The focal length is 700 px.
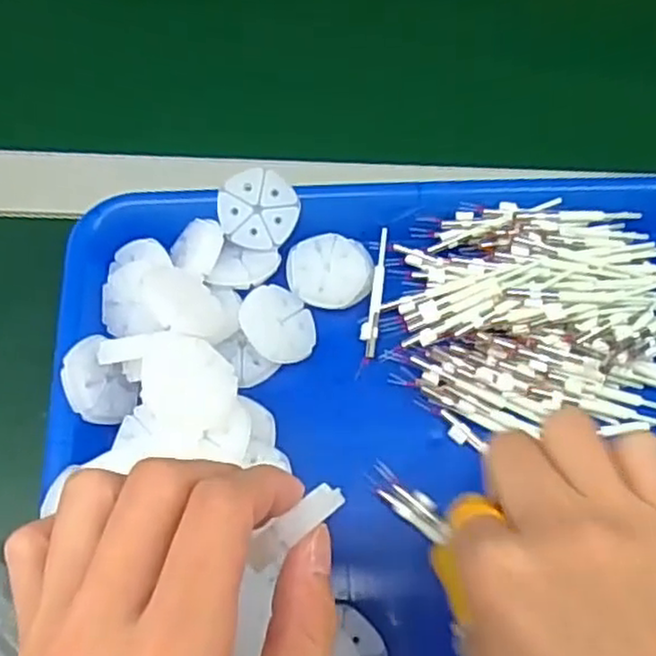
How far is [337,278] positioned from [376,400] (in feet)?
0.200

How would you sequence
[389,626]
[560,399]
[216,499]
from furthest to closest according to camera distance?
[560,399], [389,626], [216,499]

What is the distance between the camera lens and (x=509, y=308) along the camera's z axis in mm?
331

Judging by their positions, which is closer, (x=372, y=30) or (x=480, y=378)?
(x=480, y=378)

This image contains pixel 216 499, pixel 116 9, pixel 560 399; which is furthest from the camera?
pixel 116 9

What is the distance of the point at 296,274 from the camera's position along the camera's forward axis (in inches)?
13.26

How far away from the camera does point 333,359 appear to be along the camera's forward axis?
1.091ft

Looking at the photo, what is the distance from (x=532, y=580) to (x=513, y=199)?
0.201 meters

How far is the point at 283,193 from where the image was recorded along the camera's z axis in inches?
13.24

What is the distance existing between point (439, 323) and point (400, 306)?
2.1 cm

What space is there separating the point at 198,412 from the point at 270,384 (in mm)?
50

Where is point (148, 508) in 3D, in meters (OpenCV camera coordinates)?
(-0.049, 0.049, 0.191)

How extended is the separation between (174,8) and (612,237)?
1.715ft

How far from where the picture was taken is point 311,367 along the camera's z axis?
0.330m

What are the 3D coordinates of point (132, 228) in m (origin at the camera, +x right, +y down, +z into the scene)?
(-0.095, -0.048, 0.342)

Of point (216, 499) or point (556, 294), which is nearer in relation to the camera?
point (216, 499)

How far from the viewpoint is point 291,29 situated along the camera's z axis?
0.731 m

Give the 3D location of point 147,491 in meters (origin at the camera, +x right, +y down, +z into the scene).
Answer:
(-0.050, 0.045, 0.193)

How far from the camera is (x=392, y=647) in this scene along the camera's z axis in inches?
10.99

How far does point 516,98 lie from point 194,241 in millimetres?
484

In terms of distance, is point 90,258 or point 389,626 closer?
point 389,626

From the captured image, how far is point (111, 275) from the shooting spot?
1.076 ft

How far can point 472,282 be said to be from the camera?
339mm
